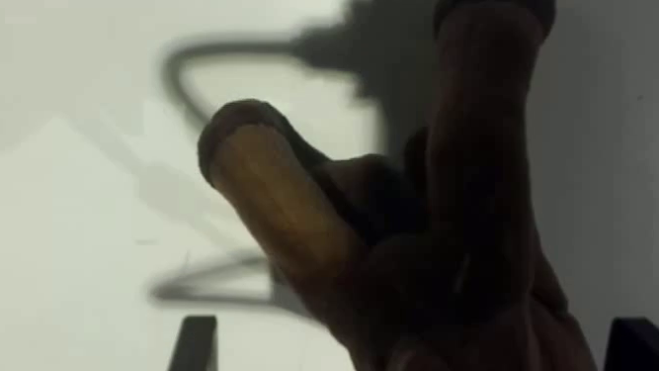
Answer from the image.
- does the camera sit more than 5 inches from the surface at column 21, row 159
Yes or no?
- yes
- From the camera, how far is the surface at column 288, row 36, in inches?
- Looks like 9.5 inches.
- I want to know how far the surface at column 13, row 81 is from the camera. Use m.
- Looks like 0.264 meters.
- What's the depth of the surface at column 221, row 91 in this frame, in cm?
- The camera is 25.0 centimeters from the surface at column 221, row 91.
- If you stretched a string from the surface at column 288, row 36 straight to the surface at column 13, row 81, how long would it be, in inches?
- I get 4.2 inches.
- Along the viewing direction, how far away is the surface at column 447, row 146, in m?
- It's roughly 0.183 meters from the lens.
